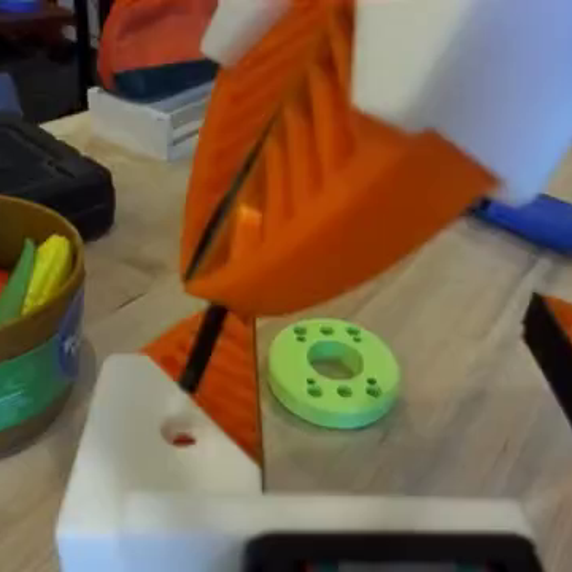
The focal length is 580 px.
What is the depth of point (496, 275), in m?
0.525
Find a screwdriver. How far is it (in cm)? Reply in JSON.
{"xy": [550, 221], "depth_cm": 54.8}
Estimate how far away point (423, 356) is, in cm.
42.8
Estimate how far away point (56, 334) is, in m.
0.298
